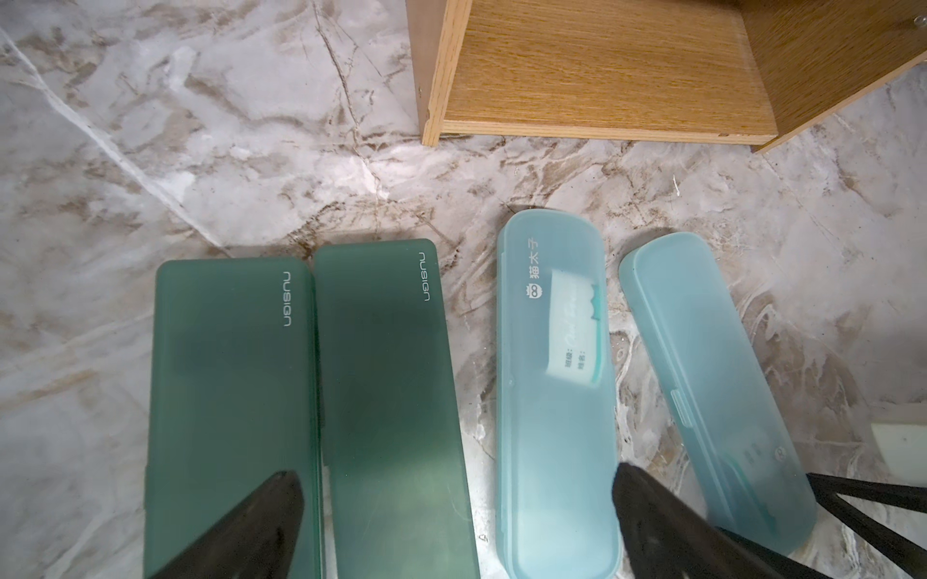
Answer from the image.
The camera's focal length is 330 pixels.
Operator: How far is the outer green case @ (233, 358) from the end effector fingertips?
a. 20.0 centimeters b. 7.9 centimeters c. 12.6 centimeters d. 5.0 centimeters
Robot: c. 12.6 centimeters
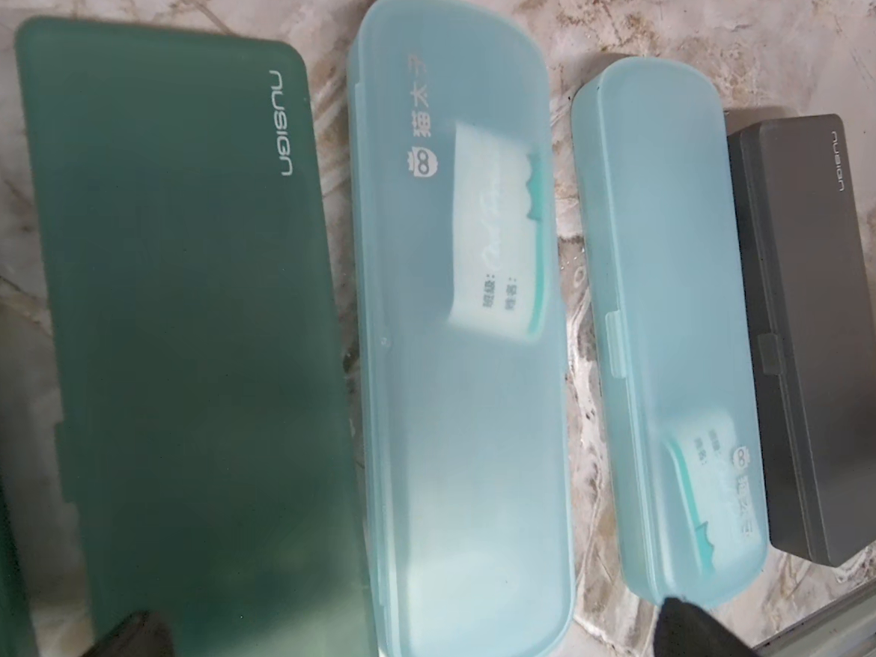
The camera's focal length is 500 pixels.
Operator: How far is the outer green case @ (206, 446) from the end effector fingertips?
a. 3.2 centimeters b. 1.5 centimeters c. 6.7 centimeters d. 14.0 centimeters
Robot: c. 6.7 centimeters
